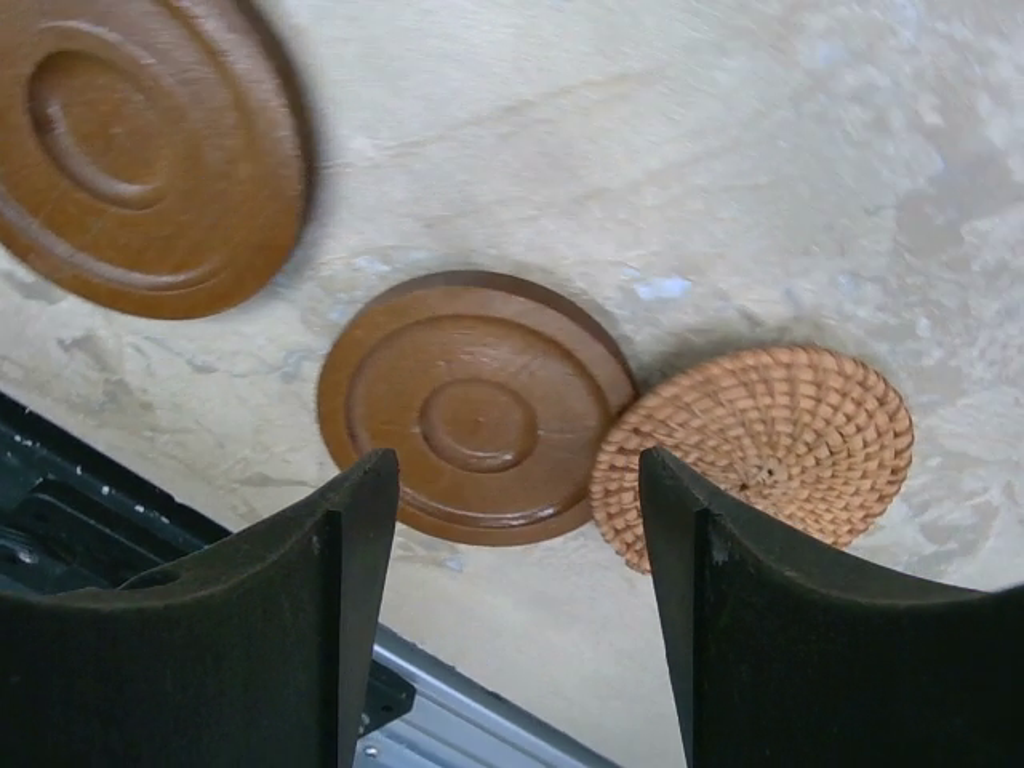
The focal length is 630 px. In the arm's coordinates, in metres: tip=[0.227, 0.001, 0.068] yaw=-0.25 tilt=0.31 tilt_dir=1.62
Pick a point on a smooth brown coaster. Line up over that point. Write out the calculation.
Smooth brown coaster: at (477, 375)
Going straight down, the gripper lands at: (535, 348)
Offset right in the picture ≈ -0.019 m
Offset up in the picture ≈ -0.011 m
Picture right, in the arm's axes = (cos(yaw), sin(yaw)) = (cos(-0.25), sin(-0.25)) = (0.969, -0.247)
Picture up, in the arm's axes = (-sin(yaw), cos(yaw)) = (0.247, 0.969)
Move = offset right · picture right + offset up · picture up = -0.019 · (0.969, -0.247) + (-0.011) · (0.247, 0.969) = (-0.021, -0.006) m
Target = tip + move = (0.227, 0.001) + (-0.021, -0.006) = (0.206, -0.005) m
Distance to move = √((-0.021)² + (-0.006)²) = 0.022 m
Lined up before moving (within 0.02 m)? 0.022 ≥ 0.02, so no
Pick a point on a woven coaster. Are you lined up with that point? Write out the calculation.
Woven coaster: at (802, 431)
Going straight down, the gripper lands at: (535, 348)
Offset right in the picture ≈ 0.085 m
Offset up in the picture ≈ -0.025 m
Picture right, in the arm's axes = (cos(yaw), sin(yaw)) = (cos(-0.25), sin(-0.25)) = (0.969, -0.247)
Picture up, in the arm's axes = (-sin(yaw), cos(yaw)) = (0.247, 0.969)
Move = offset right · picture right + offset up · picture up = 0.085 · (0.969, -0.247) + (-0.025) · (0.247, 0.969) = (0.076, -0.045) m
Target = tip + move = (0.227, 0.001) + (0.076, -0.045) = (0.303, -0.044) m
Distance to move = √(0.076² + (-0.045)²) = 0.088 m
Lined up (within 0.02 m)? 0.088 ≥ 0.02, so no
